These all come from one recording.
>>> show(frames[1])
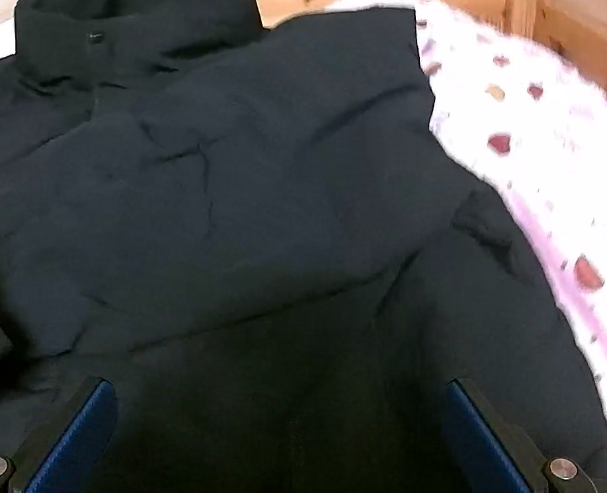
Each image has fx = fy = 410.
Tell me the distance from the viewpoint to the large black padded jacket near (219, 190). Maybe 178 millimeters.
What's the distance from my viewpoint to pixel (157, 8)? It's about 307 millimeters away.
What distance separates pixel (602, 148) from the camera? Close to 182 millimeters.
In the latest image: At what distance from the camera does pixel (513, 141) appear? Looks like 204 millimeters.
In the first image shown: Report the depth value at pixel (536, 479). About 63 millimeters.
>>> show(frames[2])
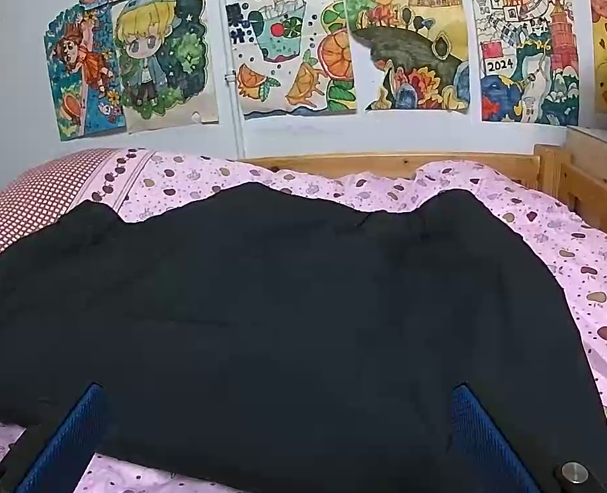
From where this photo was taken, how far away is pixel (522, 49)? Looks like 723 millimeters.
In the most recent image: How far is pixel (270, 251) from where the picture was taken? Roughly 287 millimeters.
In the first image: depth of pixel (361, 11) 273 millimeters from the camera.
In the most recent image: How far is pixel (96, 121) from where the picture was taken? Roughly 946 millimeters.
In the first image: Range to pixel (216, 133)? 204 millimeters, roughly.
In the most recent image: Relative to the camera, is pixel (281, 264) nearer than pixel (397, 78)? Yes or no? yes
